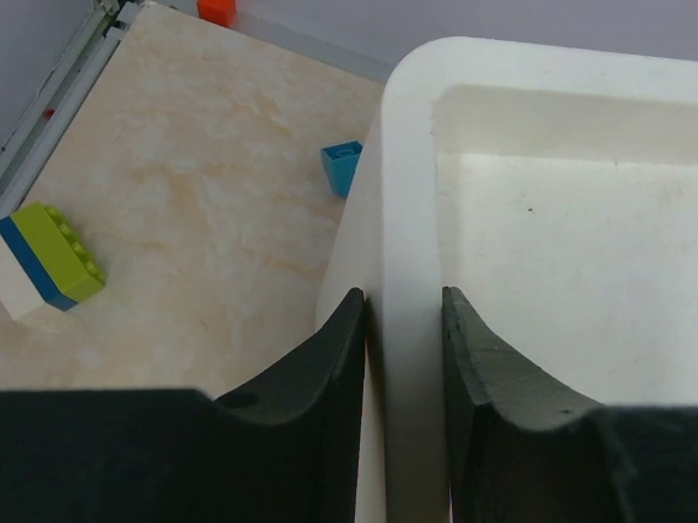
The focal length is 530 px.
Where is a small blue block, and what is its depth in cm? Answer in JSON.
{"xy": [341, 167], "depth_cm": 40.7}
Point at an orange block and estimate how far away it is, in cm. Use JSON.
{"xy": [216, 1], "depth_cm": 44.8}
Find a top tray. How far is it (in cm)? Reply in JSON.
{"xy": [659, 257], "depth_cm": 17.9}
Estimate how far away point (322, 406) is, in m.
0.070
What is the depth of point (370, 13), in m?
0.447
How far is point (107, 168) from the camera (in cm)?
38.8
